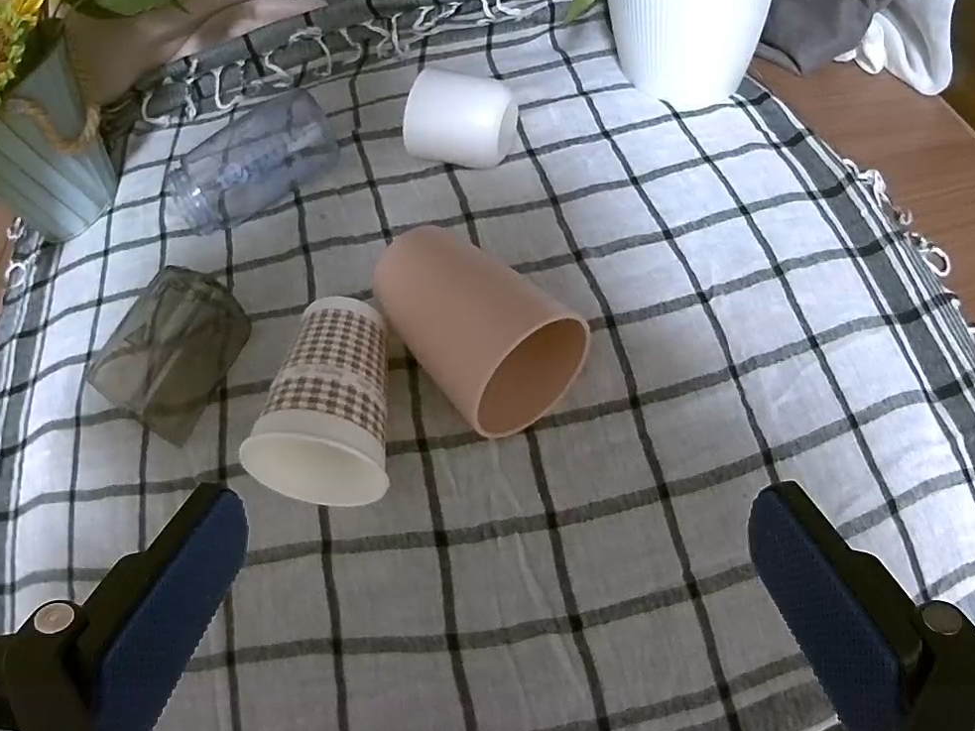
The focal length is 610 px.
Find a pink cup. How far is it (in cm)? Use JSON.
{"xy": [500, 348], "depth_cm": 26.8}
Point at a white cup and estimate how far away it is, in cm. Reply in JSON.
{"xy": [462, 120], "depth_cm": 39.5}
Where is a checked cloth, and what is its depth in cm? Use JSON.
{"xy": [549, 630], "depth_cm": 25.8}
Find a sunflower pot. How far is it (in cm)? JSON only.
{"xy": [43, 160], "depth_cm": 38.4}
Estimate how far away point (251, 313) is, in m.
0.383
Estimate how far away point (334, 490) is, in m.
0.296
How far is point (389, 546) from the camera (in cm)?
29.0
